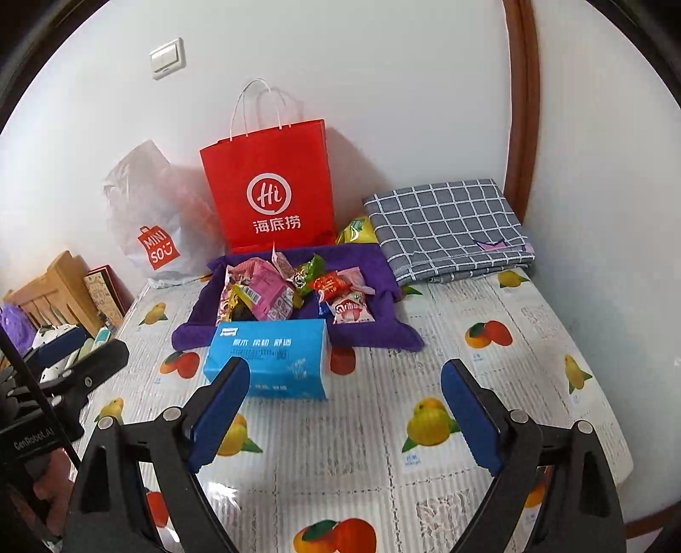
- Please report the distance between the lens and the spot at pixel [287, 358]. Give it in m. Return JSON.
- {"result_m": 0.286}
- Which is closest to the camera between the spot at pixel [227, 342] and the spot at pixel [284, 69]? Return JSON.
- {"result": "spot at pixel [227, 342]"}
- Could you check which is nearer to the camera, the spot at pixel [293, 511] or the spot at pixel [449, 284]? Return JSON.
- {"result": "spot at pixel [293, 511]"}
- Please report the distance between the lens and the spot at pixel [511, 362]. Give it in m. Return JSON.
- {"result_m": 0.309}
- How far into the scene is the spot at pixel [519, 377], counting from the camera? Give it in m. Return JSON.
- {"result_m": 0.288}
